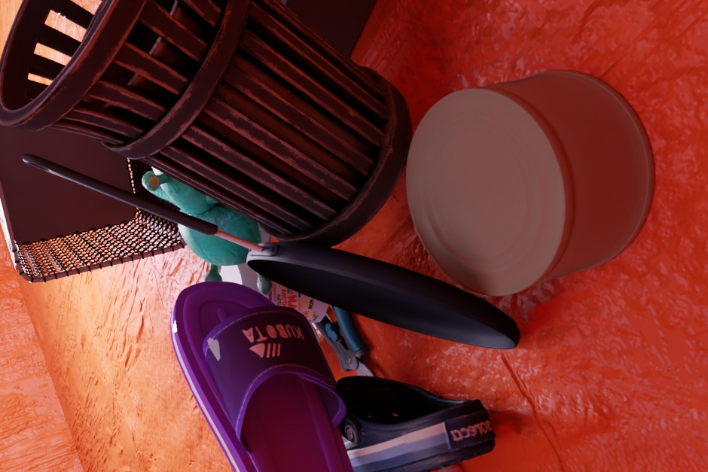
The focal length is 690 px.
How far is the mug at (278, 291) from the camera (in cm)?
69.5
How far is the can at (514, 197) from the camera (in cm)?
42.4
